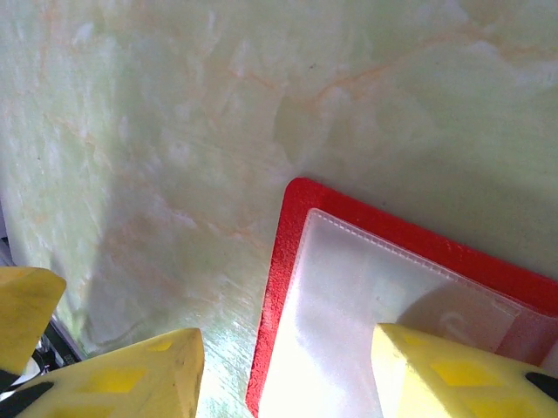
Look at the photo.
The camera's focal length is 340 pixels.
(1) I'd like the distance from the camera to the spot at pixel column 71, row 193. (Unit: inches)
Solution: 9.9 inches from the camera.
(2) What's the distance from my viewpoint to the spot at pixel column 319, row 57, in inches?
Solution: It's about 3.7 inches away.
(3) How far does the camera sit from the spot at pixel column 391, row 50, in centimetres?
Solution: Maybe 8.2 centimetres.
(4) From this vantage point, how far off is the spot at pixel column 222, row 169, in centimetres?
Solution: That's 13.2 centimetres.
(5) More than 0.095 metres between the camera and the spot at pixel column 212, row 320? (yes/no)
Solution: yes
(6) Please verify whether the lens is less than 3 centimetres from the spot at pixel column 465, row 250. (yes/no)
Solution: no
